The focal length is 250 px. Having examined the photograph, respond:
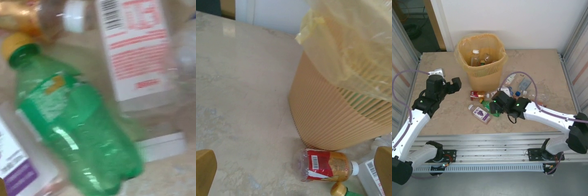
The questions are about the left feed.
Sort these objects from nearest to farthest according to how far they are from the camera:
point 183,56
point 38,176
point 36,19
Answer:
point 183,56 < point 38,176 < point 36,19

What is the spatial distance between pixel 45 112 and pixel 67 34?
0.11m

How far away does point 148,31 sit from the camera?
0.651 feet

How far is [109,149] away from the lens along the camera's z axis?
0.597 feet

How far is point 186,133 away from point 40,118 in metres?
0.13

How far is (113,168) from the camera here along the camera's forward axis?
0.586 ft

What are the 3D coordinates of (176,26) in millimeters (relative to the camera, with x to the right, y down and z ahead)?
(79, -73, 242)

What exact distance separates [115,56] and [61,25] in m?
0.07

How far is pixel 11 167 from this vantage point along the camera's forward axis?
0.675 ft

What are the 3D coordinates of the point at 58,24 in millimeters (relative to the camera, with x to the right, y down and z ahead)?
(-36, -67, 231)

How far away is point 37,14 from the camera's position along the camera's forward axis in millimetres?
220

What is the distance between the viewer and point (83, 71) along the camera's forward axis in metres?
0.25

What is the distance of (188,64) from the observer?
0.14 m

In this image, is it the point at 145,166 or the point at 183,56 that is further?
the point at 145,166

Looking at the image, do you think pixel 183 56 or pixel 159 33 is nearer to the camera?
pixel 183 56

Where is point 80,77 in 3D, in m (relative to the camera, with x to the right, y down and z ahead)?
(-0.014, -0.017, 0.206)

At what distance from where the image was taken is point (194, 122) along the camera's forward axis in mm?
220

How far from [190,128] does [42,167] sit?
13.3cm

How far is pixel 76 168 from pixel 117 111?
6.3cm

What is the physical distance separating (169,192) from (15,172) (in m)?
0.13

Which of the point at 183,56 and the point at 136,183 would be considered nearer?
the point at 183,56

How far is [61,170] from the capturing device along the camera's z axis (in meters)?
0.22

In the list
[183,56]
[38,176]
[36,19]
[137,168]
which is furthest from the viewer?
[36,19]
